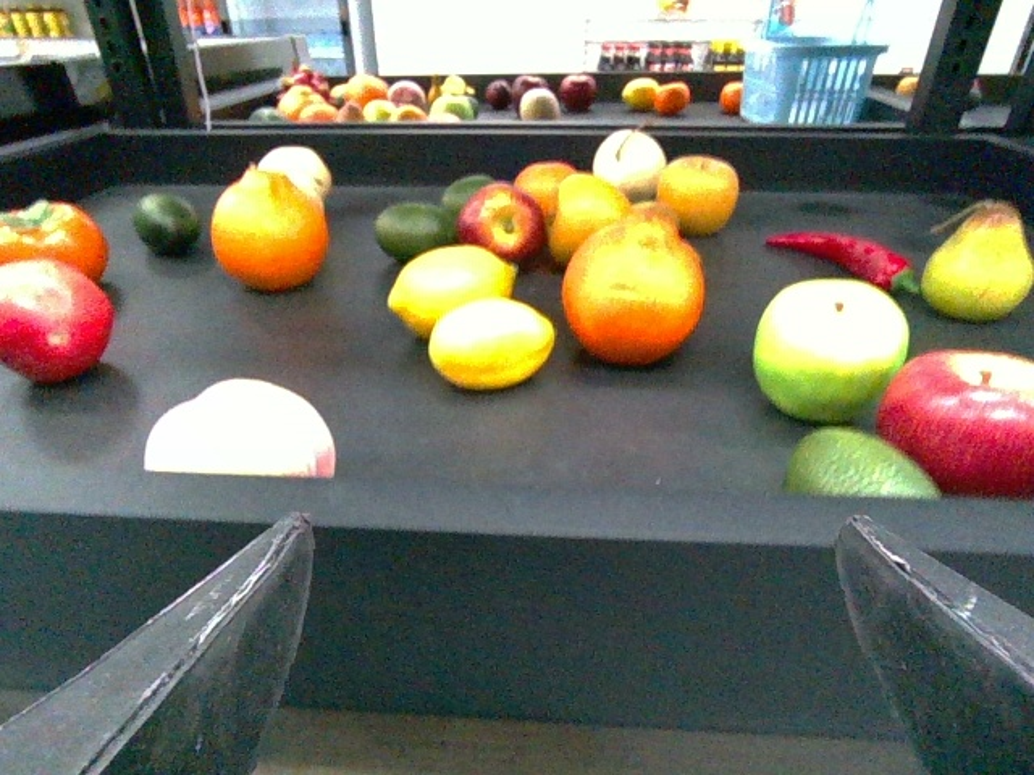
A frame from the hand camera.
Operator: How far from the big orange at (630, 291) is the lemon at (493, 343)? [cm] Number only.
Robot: 9.1
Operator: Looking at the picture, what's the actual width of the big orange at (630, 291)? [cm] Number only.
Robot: 9.6
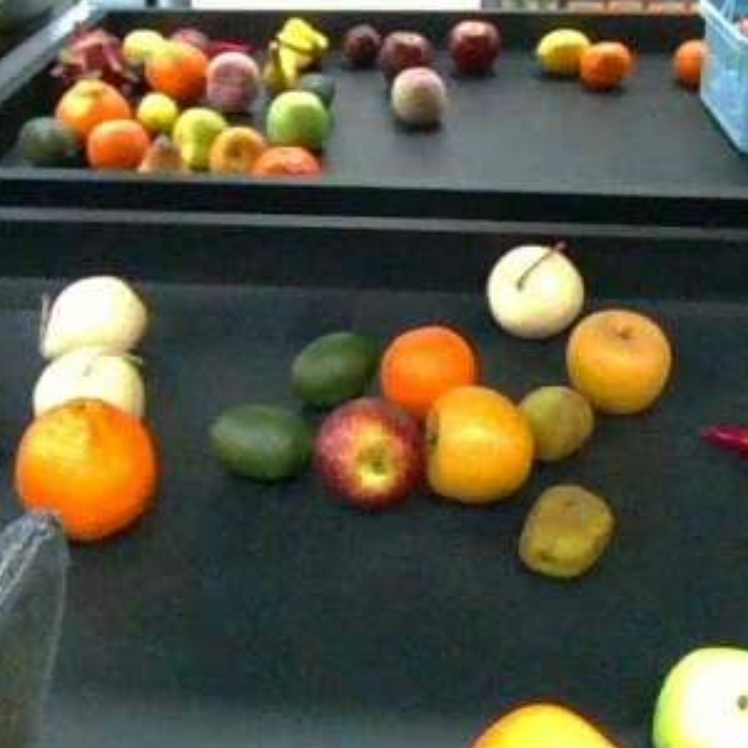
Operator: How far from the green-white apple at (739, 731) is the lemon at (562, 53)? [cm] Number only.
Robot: 169.6
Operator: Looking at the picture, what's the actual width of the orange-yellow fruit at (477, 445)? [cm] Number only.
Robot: 8.0
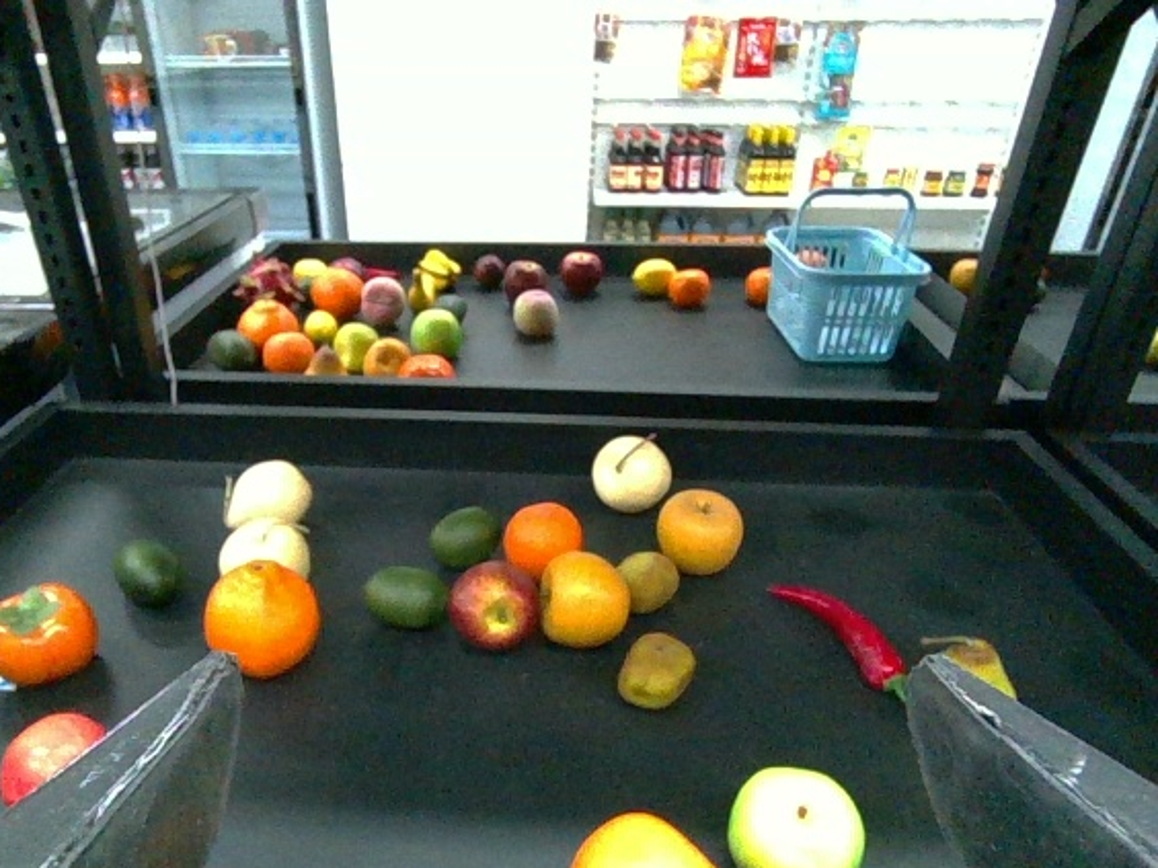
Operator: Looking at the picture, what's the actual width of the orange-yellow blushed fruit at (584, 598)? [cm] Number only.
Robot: 8.2
